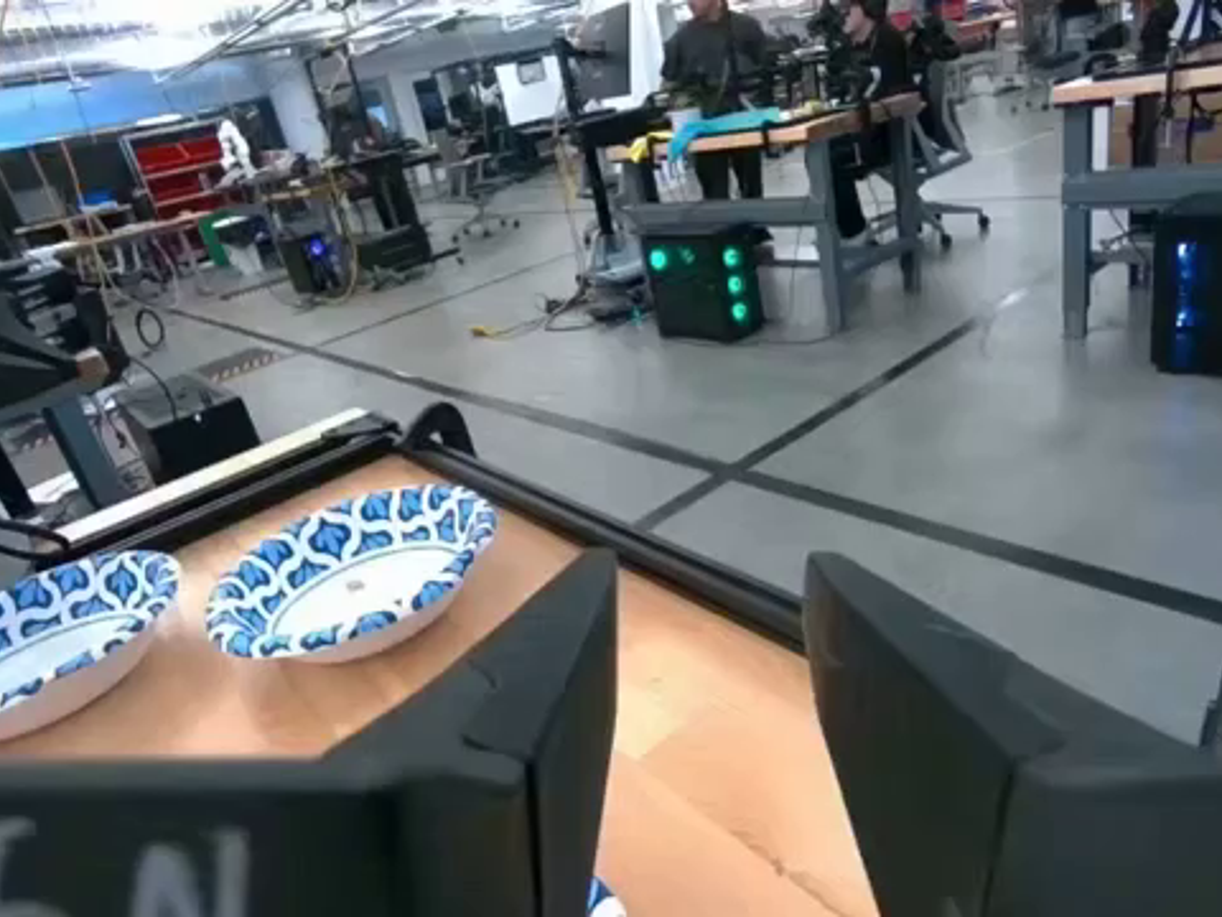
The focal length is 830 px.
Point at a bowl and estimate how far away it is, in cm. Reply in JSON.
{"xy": [344, 584], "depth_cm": 57.8}
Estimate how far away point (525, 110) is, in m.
4.877
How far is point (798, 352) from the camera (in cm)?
321.8
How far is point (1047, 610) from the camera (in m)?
1.653
